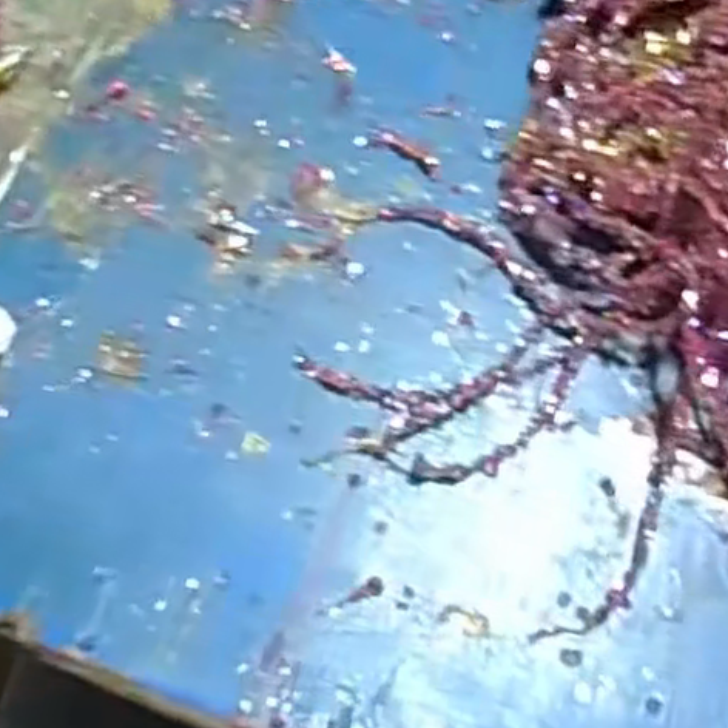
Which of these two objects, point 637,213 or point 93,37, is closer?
point 637,213

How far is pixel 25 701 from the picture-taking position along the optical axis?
0.602m

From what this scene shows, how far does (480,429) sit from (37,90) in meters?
0.247

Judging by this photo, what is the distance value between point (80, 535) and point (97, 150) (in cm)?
16.6

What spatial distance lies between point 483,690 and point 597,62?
252 mm

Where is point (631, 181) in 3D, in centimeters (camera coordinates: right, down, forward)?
(10.6, -7.2, 41.5)

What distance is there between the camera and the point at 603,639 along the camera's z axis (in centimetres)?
39.8

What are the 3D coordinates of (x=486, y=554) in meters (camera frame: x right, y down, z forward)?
(0.046, 0.070, 0.410)

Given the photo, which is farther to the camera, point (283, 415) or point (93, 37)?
point (93, 37)

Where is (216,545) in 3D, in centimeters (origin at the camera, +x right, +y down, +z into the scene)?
(-5.3, 6.5, 40.9)

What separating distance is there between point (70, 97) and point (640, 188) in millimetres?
253

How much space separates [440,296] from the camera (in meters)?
0.444

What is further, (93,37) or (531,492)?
(93,37)

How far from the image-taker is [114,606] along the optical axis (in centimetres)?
40.2

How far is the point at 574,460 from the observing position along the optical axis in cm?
41.9

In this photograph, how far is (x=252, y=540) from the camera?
1.344 feet

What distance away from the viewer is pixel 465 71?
18.89 inches

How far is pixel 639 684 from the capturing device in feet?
1.292

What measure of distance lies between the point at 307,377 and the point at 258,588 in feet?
0.268

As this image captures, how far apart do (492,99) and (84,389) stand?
0.215 meters

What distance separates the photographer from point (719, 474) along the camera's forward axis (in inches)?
16.26
